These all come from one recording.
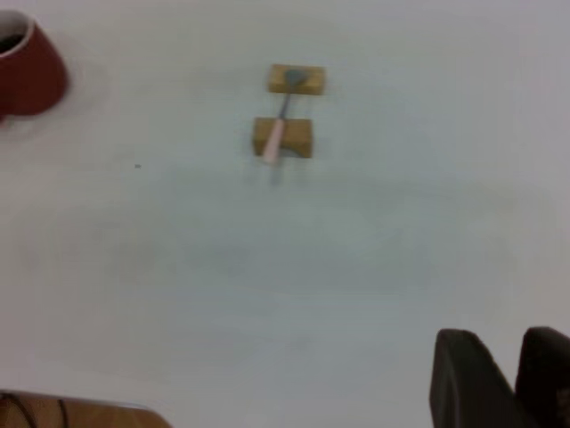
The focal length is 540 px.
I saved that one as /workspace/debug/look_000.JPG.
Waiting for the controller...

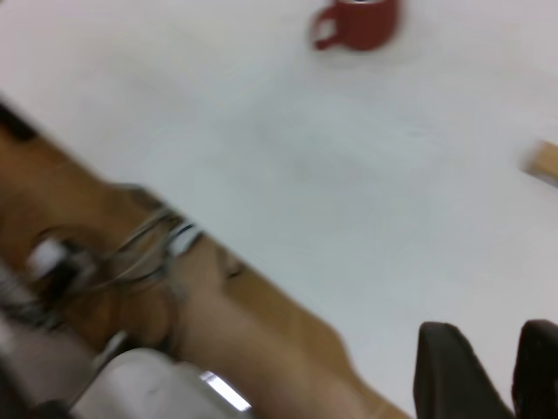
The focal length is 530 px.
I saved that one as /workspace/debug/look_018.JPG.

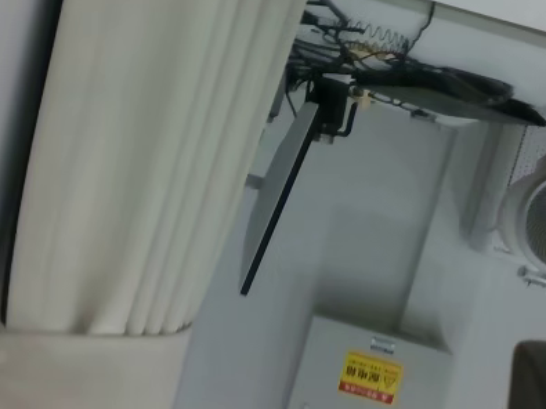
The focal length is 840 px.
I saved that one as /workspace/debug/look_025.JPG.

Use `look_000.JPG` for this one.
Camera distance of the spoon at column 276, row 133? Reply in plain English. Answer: It's roughly 53.4 centimeters from the lens.
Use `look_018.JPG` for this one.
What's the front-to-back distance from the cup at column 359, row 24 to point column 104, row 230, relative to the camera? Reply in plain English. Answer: Point column 104, row 230 is farther by 104.4 centimeters.
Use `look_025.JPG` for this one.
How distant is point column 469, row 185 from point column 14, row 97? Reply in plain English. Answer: That's roughly 252.2 centimeters.
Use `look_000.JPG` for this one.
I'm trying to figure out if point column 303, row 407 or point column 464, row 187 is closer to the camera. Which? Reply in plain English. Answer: point column 303, row 407
